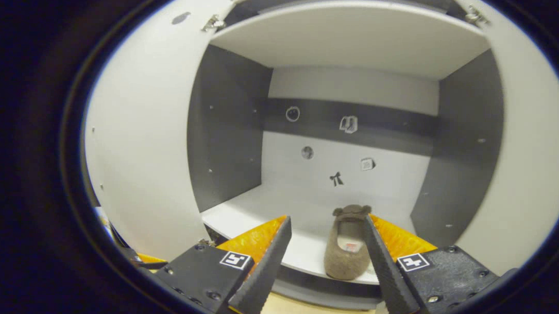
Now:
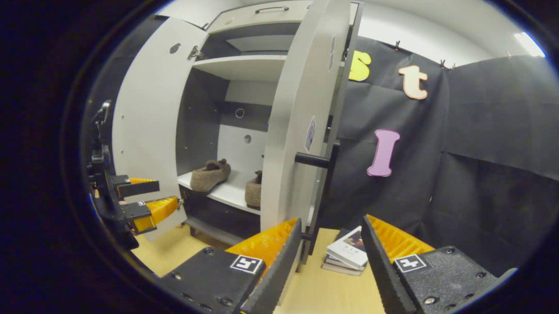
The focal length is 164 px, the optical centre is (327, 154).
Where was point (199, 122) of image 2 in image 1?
[230, 128]
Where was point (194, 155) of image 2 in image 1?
[225, 180]
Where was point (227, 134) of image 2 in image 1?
[276, 145]
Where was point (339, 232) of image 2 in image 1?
hidden
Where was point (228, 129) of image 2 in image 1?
[276, 139]
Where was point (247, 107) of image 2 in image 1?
[303, 104]
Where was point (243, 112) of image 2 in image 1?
[298, 112]
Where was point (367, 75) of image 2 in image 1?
hidden
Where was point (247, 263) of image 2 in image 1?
on the gripper
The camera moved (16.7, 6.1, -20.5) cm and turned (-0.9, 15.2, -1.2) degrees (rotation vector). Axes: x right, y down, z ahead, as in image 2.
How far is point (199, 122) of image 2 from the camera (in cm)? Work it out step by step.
Match in image 1: (230, 128)
Lens distortion: too large to triangulate
Depth ≈ 48.2 cm
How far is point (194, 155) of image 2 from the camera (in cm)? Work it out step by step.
Match in image 1: (225, 180)
Lens distortion: too large to triangulate
Depth ≈ 48.7 cm
